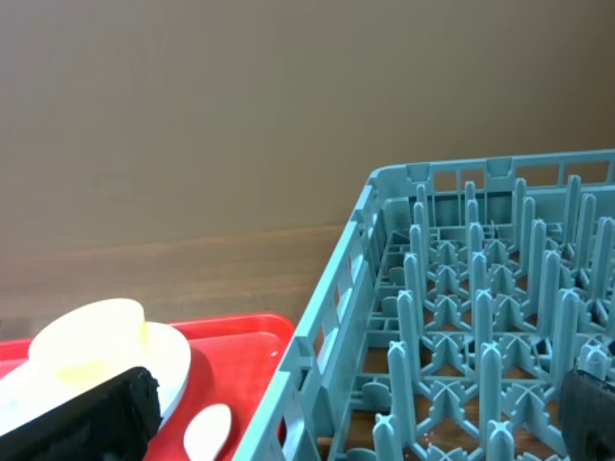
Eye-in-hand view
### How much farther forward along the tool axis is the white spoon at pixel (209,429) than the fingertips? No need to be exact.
about 6 in

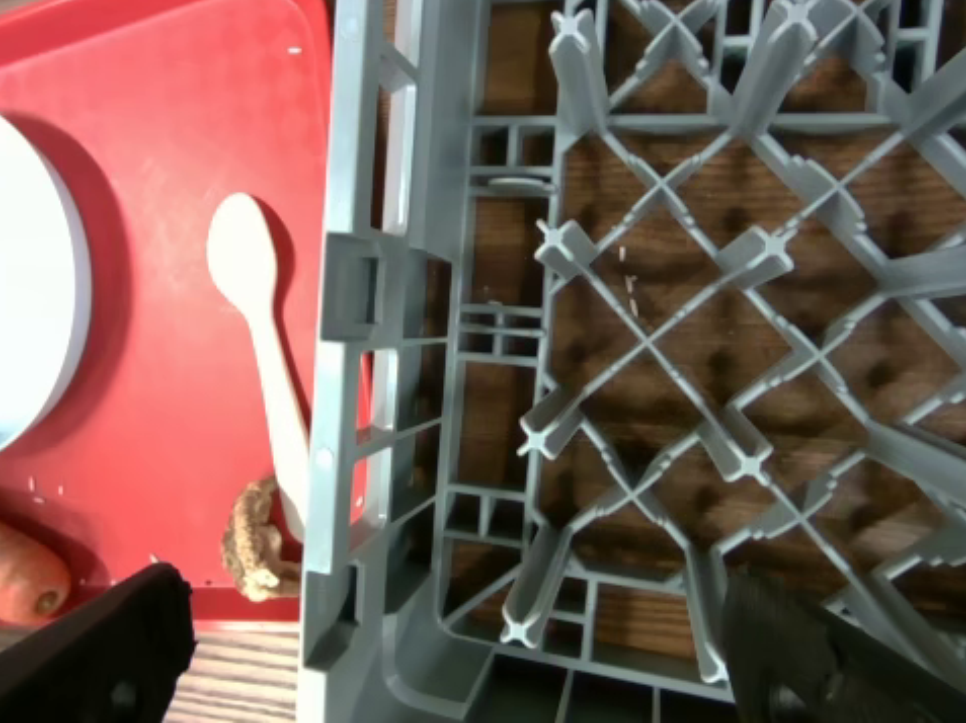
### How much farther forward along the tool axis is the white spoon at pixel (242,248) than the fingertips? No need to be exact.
about 8 in

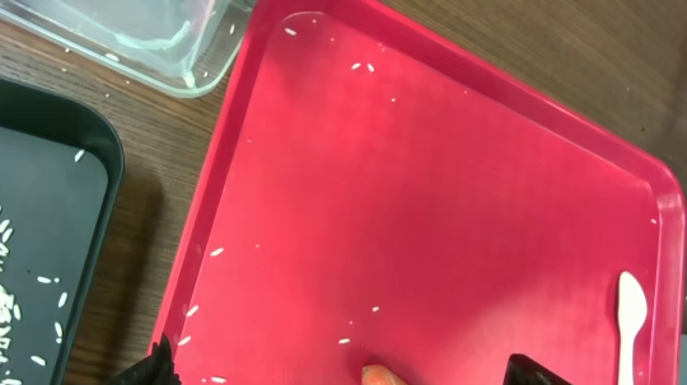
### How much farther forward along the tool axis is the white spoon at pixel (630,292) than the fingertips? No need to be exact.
about 9 in

